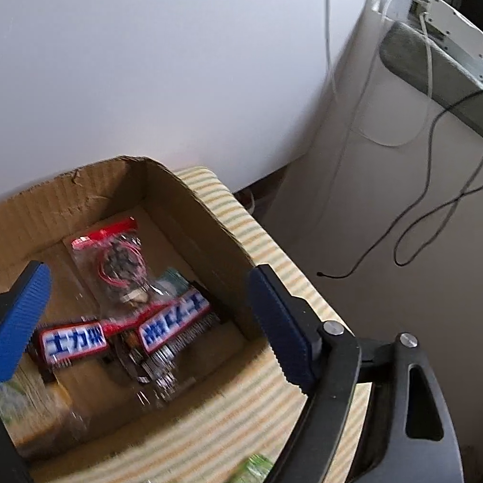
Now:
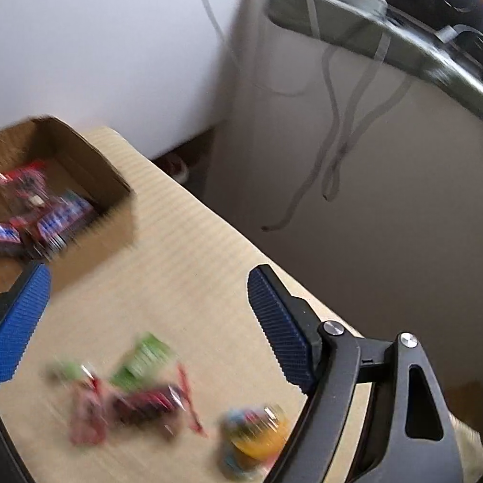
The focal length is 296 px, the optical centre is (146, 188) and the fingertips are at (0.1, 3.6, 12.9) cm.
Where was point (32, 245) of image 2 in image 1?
[126, 352]
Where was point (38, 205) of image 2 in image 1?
[138, 301]
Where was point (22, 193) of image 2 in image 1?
[113, 278]
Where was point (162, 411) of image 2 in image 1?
out of view
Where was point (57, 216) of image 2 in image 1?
[166, 321]
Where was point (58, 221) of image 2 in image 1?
[167, 327]
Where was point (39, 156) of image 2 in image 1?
[126, 208]
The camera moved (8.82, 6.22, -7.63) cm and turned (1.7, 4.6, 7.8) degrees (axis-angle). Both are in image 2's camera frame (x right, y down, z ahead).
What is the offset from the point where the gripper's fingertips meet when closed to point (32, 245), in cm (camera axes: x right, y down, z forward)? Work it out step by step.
In image 1: (126, 352)
Lens distortion: too large to triangulate
Depth ≈ 24.2 cm
Right of the camera ≈ -10.0 cm
Down from the camera ≈ 5.0 cm
From the fingertips = (right, down, depth) - fingertips = (-10.0, 5.0, 24.2) - (0.1, 3.6, 12.9) = (-10.1, 1.4, 11.3) cm
Between the fingers? no
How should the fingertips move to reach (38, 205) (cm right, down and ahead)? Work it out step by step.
In image 1: (138, 301)
Lens distortion: small
With the camera's turn undone = (138, 301) rotated by (-1.7, -4.6, -7.8) degrees = (130, 313)
Parallax in y = 313 - 205 = 108 px
Pixels from centre = 313 - 188 = 125 px
Depth = (focal length · move down - pixels from centre · move ahead) / parallax = (296 · 6.22 - 125 · (-7.63)) / 108 = (1841.12 - (-953.75)) / 108 = 2794.87 / 108 = 25.9 cm
Right of the camera ≈ -10.0 cm
Down from the camera ≈ 1.6 cm
From the fingertips = (right, down, depth) - fingertips = (-10.0, 1.6, 25.9) - (0.1, 3.6, 12.9) = (-10.1, -2.0, 13.0) cm
Between the fingers? no
